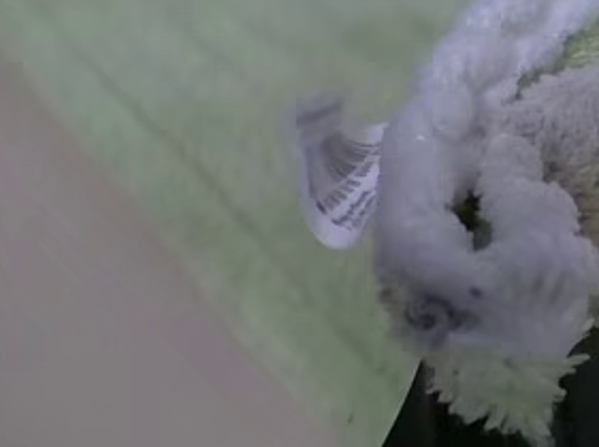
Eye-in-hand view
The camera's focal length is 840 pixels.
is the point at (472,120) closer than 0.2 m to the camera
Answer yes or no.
yes

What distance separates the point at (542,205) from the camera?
It's 7.1 cm away.

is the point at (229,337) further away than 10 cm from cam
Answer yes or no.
yes

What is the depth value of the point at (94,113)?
Depth: 21.8 cm.

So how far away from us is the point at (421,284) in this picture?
Looks like 6.9 cm.

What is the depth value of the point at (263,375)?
Somewhere near 16.1 cm.

